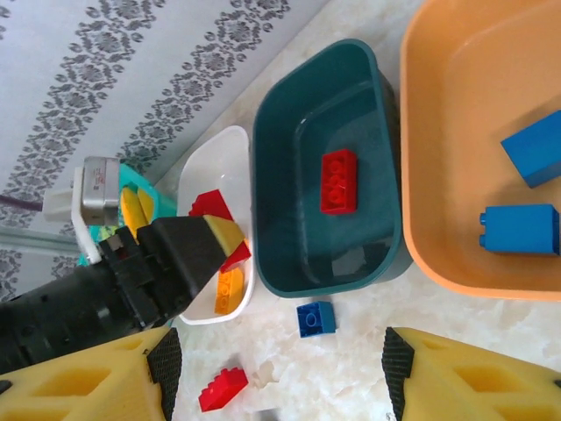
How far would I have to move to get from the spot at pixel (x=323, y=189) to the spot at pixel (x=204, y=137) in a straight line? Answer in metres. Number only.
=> 0.339
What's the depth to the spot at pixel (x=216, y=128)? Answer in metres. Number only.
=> 0.606
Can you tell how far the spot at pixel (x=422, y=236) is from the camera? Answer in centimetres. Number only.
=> 25.8
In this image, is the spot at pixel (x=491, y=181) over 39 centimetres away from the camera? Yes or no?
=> No
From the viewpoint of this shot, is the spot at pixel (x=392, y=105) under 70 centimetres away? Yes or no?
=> Yes
